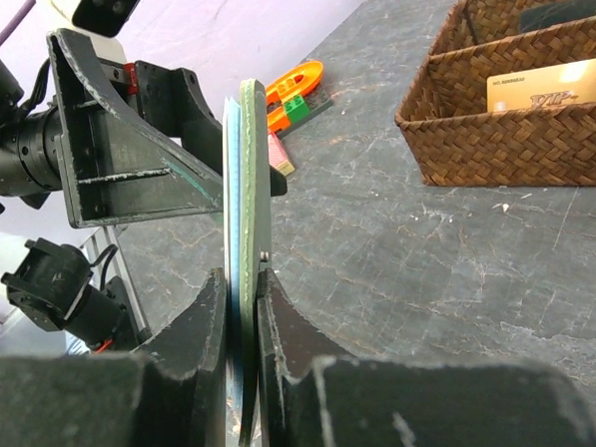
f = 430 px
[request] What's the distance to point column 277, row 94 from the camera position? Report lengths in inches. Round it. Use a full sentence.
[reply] Point column 277, row 94 sits 27 inches from the camera.
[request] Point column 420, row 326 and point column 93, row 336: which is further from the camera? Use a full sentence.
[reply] Of point column 420, row 326 and point column 93, row 336, the more remote from the camera is point column 93, row 336.
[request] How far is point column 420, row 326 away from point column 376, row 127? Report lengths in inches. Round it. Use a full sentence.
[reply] Point column 420, row 326 and point column 376, row 127 sit about 11 inches from each other.
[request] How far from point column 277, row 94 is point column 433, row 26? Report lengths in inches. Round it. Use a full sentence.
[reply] The straight-line distance between point column 433, row 26 and point column 277, row 94 is 9 inches.
